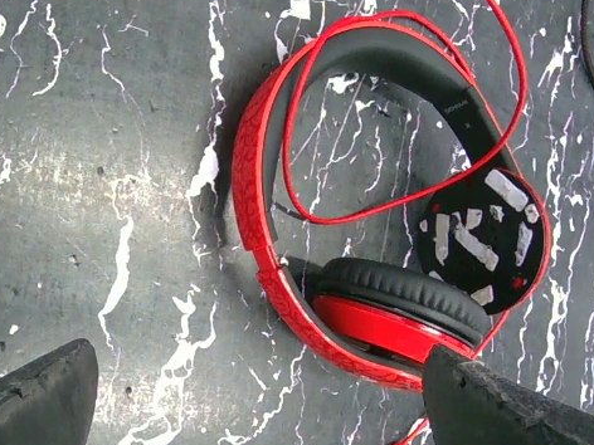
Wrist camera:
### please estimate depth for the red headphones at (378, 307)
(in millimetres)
259 mm

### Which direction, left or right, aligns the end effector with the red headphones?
right

